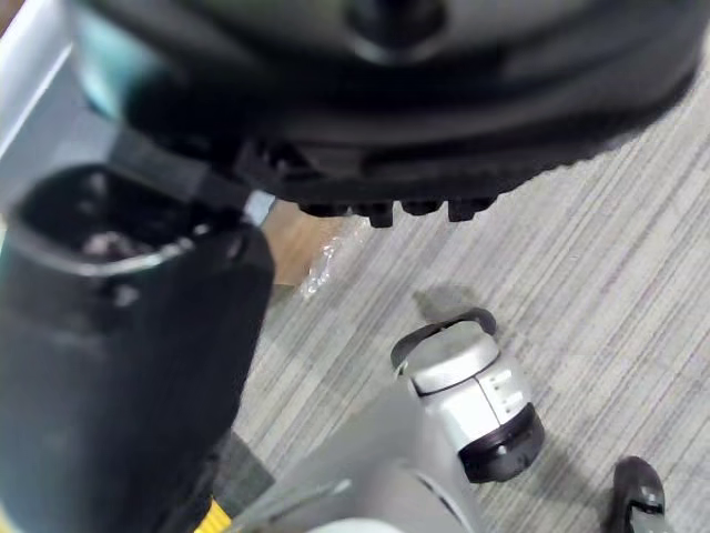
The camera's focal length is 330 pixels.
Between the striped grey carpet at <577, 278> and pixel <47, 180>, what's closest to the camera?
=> Pixel <47, 180> is closer.
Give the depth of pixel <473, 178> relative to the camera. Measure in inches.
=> The camera is 2.2 inches from pixel <473, 178>.
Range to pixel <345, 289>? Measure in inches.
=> 27.0 inches, roughly.
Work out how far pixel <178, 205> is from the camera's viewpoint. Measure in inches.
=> I'd estimate 1.8 inches.
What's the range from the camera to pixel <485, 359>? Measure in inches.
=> About 10.0 inches.
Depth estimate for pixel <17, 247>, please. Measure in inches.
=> Maybe 1.5 inches.
